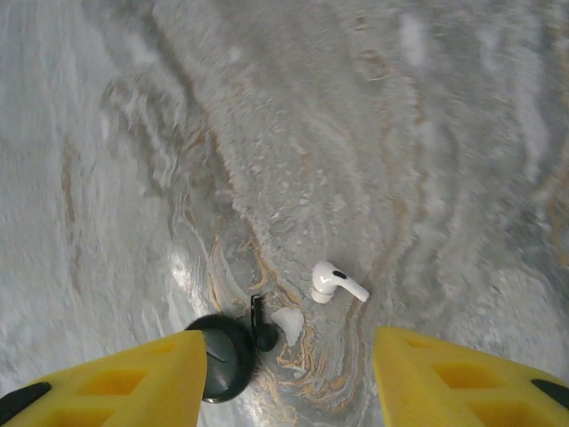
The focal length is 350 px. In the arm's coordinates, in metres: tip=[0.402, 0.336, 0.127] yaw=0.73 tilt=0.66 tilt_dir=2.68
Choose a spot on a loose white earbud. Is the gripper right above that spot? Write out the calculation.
Loose white earbud: at (335, 281)
Spot straight below the gripper: (342, 306)
Offset right in the picture: about -0.001 m
Offset up in the picture: about 0.014 m
Picture right, in the arm's axes = (cos(yaw), sin(yaw)) = (cos(0.73), sin(0.73)) = (0.745, 0.667)
Picture up, in the arm's axes = (-sin(yaw), cos(yaw)) = (-0.667, 0.745)
Move = offset right * picture right + offset up * picture up = -0.001 * (0.745, 0.667) + 0.014 * (-0.667, 0.745) = (-0.010, 0.010) m
Goal = tip + move = (0.402, 0.336) + (-0.010, 0.010) = (0.392, 0.346) m
Length of the move = sqrt((-0.010)^2 + 0.010^2) = 0.014 m
Lined up (within 0.02 m)? 0.014 < 0.02, so yes
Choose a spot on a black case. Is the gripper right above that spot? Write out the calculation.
Black case: at (223, 357)
Spot straight below the gripper: (342, 306)
Offset right in the picture: about -0.065 m
Offset up in the picture: about -0.026 m
Picture right, in the arm's axes = (cos(yaw), sin(yaw)) = (cos(0.73), sin(0.73)) = (0.745, 0.667)
Picture up, in the arm's axes = (-sin(yaw), cos(yaw)) = (-0.667, 0.745)
Move = offset right * picture right + offset up * picture up = -0.065 * (0.745, 0.667) + (-0.026) * (-0.667, 0.745) = (-0.031, -0.063) m
Goal = tip + move = (0.402, 0.336) + (-0.031, -0.063) = (0.371, 0.273) m
Length of the move = sqrt((-0.031)^2 + (-0.063)^2) = 0.070 m
Lined up (within 0.02 m)? 0.070 >= 0.02, so no
